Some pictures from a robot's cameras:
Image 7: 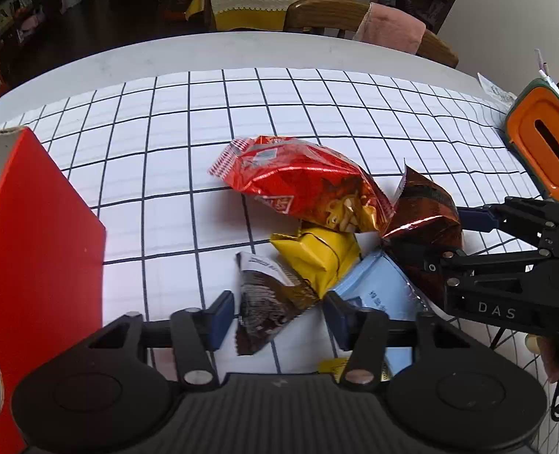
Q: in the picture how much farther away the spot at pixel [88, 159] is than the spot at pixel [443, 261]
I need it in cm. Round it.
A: 5 cm
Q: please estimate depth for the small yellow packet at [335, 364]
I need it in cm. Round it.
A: 15 cm
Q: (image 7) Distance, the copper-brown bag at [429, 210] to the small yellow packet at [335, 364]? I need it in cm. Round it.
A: 11 cm
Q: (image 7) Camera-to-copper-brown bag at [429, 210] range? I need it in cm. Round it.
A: 16 cm
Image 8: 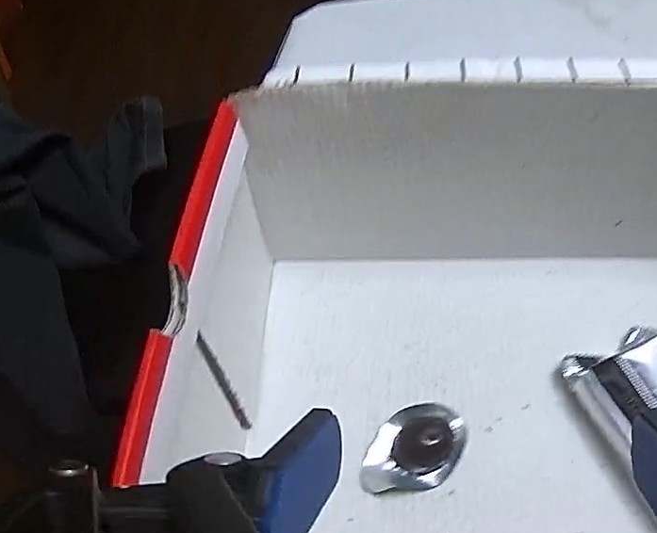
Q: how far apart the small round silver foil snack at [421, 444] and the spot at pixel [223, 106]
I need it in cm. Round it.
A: 17 cm
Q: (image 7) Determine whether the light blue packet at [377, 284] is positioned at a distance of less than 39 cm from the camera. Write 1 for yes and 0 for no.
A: 1
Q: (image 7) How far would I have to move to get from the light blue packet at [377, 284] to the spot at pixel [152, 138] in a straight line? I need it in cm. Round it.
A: 21 cm
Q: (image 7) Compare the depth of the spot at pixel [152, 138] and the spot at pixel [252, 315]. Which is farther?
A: The spot at pixel [152, 138]
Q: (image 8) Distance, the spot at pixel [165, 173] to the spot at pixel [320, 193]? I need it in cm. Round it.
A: 59 cm
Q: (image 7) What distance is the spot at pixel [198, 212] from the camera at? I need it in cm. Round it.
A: 19 cm
